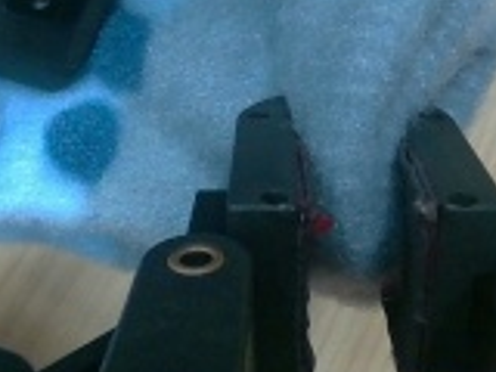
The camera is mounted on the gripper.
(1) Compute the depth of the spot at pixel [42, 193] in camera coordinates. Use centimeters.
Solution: 10.1 cm
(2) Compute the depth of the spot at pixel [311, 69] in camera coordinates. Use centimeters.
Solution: 9.4 cm
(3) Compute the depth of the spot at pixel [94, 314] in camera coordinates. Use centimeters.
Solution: 26.4 cm
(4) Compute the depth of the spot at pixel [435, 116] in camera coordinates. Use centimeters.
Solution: 9.5 cm
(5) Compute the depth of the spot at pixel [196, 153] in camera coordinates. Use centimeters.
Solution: 9.8 cm
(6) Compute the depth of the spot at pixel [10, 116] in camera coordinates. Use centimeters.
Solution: 10.4 cm
